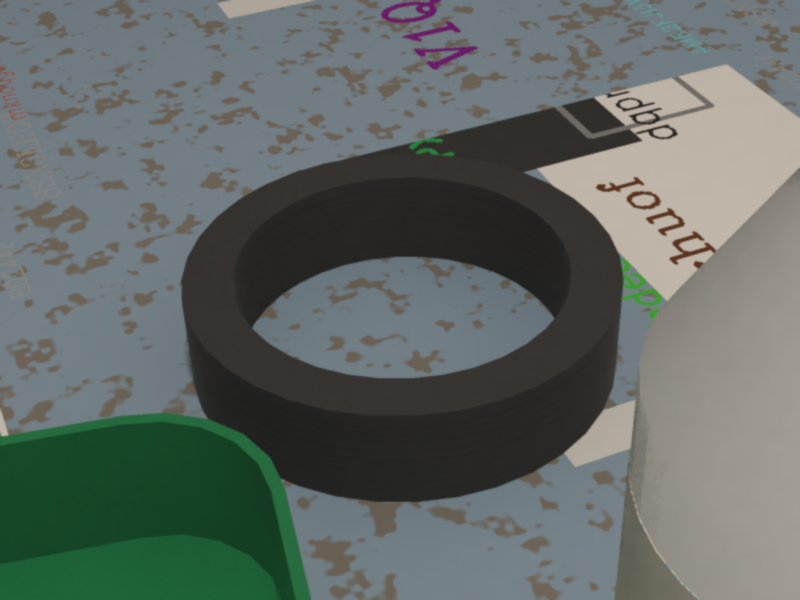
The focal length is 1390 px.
Let me know the depth of the spot at pixel column 680, row 391. In m, please. Roughly is fine. 0.15 meters
Let me know the depth of the spot at pixel column 149, row 27. In m, please. Roughly is fine. 0.47 meters
Let me know the depth of the spot at pixel column 792, row 83. In m, please. Roughly is fine. 0.42 meters
Let me know the depth of the spot at pixel column 233, row 194. In m, please. Roughly is fine. 0.38 meters
Let me know the depth of the spot at pixel column 336, row 478. In m, please. Roughly is fine. 0.29 meters
Let me know the depth of the spot at pixel column 364, row 148. In m, please. Roughly is fine. 0.40 meters
